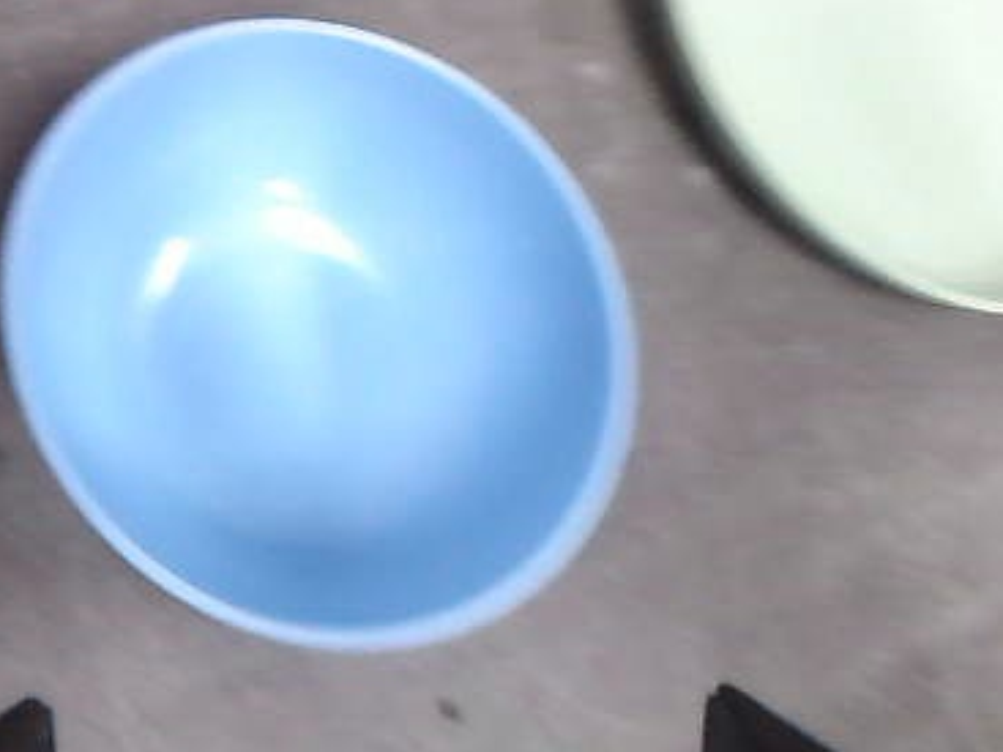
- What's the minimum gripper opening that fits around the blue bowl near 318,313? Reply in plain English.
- The width across the blue bowl near 318,313 works out to 139 mm.
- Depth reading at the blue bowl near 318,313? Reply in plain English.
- In this image, the depth of the blue bowl near 318,313 is roughly 312 mm.
